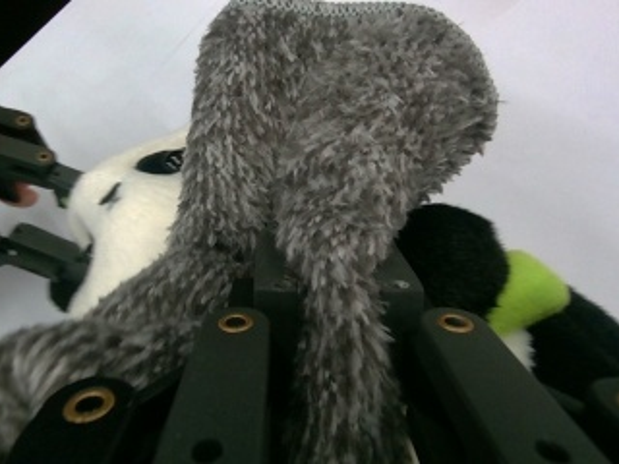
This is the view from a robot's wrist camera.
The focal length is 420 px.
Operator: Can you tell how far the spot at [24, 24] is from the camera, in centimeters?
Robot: roughly 38.6 cm
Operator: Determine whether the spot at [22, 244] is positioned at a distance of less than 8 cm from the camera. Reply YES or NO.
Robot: NO
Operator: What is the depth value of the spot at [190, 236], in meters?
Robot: roughly 0.104 m
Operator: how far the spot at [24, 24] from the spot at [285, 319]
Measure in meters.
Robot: roughly 0.463 m
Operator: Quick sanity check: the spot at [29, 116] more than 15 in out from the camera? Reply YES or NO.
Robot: NO
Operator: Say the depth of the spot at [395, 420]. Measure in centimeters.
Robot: roughly 7.5 cm
